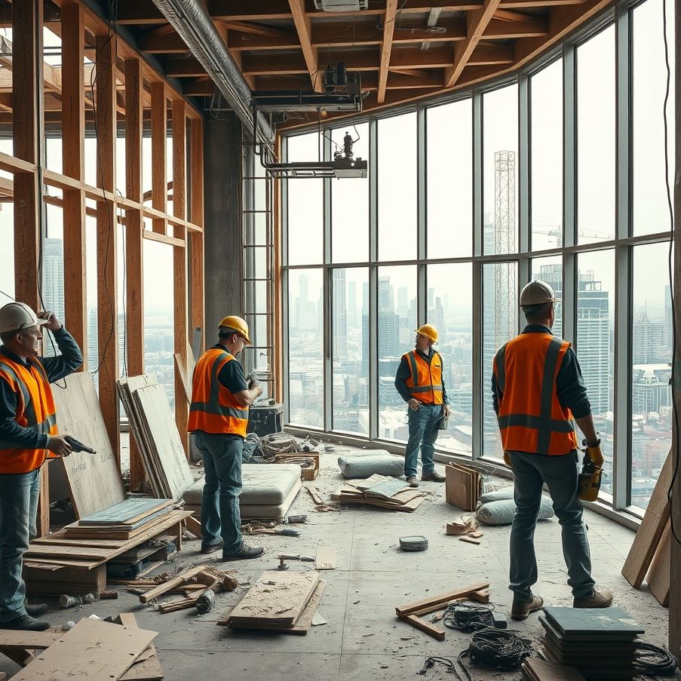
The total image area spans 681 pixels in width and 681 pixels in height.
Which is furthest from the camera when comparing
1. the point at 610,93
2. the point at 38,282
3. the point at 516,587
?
the point at 610,93

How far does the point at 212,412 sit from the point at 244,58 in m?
5.35

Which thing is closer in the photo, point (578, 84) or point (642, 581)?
point (642, 581)

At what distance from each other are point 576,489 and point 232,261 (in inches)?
273

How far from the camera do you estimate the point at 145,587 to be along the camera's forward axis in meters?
5.16

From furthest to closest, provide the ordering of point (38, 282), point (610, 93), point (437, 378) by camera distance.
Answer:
point (437, 378) → point (610, 93) → point (38, 282)

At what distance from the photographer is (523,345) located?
4.56 metres

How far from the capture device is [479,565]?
5.60 meters

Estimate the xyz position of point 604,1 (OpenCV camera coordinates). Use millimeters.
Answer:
(2401, -3079, 6649)

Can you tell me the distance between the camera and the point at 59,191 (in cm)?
1027

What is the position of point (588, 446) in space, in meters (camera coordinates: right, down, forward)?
(1.55, 0.66, 4.50)

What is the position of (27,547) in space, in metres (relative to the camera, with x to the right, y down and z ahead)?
(-1.92, 1.27, 4.43)

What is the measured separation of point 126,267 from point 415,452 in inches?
155

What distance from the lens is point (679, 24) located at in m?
3.92

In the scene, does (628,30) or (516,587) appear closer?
(516,587)

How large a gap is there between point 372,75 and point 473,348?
379 cm

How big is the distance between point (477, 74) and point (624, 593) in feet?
21.0

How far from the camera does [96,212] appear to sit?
7356 millimetres

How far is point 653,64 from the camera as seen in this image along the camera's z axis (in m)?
6.11

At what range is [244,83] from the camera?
8.56m

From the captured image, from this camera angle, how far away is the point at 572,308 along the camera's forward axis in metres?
7.54

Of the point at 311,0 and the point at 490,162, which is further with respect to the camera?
the point at 490,162

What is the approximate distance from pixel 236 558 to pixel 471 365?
4.44m
